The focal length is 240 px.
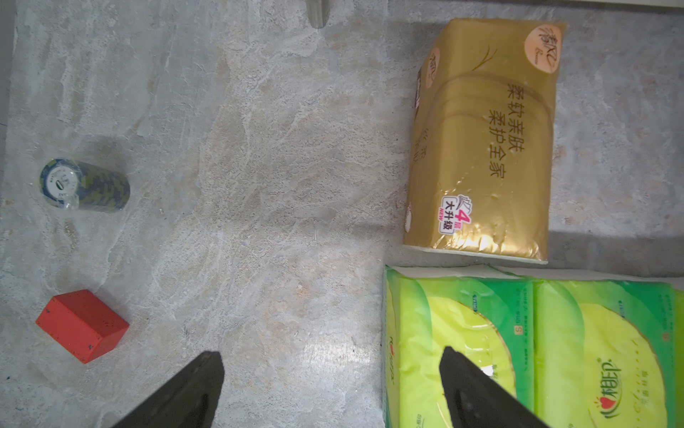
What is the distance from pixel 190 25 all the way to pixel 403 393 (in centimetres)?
35.9

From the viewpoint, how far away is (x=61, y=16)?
242 mm

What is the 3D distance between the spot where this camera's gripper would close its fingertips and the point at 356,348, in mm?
148

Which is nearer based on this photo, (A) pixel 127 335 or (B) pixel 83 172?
(B) pixel 83 172

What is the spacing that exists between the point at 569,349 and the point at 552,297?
33mm

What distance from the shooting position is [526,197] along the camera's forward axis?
160 mm

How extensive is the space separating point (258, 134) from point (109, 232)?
17.2 cm

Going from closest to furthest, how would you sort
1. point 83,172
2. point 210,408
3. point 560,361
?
point 210,408, point 560,361, point 83,172

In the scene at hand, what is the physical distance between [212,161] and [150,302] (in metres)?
0.142

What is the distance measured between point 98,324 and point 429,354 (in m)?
0.282

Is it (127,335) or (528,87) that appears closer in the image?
(528,87)

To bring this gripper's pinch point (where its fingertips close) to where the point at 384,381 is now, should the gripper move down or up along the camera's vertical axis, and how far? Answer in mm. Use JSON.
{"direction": "down", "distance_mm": 80}

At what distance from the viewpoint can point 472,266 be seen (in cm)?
22.2

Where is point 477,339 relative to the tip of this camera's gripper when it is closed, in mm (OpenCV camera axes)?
(97, 24, 67)

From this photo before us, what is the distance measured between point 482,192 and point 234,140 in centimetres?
21.9

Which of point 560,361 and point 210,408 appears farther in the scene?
point 560,361

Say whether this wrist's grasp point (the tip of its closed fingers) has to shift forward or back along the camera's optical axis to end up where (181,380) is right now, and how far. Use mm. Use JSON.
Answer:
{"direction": "back", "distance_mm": 21}

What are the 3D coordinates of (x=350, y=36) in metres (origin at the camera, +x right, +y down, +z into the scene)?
(0.016, -0.170, 0.235)

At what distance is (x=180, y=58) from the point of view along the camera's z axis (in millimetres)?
238

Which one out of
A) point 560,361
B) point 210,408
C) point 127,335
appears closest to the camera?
point 210,408

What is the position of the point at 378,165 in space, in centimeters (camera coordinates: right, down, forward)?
(4.3, -5.1, 23.2)

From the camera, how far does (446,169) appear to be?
0.166m

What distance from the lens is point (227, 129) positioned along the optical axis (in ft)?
0.774

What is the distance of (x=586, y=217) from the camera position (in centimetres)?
22.7

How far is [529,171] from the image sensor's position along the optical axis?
6.32 inches

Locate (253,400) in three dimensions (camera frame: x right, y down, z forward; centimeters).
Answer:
(-7.7, 15.9, 22.9)

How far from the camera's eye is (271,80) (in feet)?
0.774
